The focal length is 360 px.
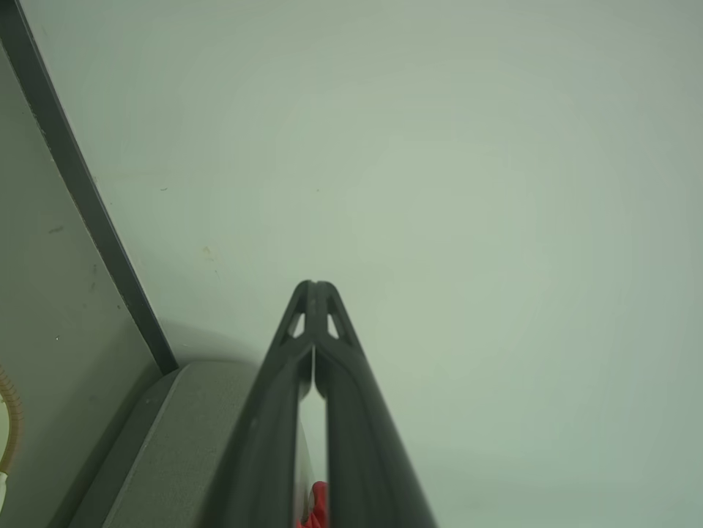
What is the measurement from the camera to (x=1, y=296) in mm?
416

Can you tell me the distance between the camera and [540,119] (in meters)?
0.483

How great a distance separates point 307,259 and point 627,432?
830 millimetres

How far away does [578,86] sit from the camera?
1.504ft

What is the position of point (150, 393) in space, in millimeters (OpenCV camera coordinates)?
(-385, 250, 646)

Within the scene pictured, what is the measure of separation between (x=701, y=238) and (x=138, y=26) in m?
0.859

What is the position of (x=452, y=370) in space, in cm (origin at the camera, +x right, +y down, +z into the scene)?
(20.6, 21.9, 76.2)

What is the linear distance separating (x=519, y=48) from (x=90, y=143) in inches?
23.99

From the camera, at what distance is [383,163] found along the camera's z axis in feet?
1.700

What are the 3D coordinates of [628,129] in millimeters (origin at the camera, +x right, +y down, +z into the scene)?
(362, -176, 486)

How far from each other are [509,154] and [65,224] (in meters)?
0.688

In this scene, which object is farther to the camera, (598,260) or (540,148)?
(598,260)

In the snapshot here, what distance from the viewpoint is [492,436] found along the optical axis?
885 millimetres

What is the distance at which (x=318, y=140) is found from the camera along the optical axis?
49.8 centimetres

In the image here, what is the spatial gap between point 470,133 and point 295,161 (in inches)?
9.64

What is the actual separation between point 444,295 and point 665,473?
2.727 feet

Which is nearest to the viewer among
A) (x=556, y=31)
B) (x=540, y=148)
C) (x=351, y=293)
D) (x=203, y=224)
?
(x=556, y=31)

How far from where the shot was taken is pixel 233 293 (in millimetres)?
660

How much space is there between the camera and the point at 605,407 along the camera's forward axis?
0.798 metres

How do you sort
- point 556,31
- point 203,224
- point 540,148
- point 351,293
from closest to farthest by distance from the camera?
point 556,31
point 540,148
point 203,224
point 351,293

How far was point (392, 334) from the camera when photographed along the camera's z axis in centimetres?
71.0

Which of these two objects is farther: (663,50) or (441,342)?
(441,342)

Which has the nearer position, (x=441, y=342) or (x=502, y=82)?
(x=502, y=82)
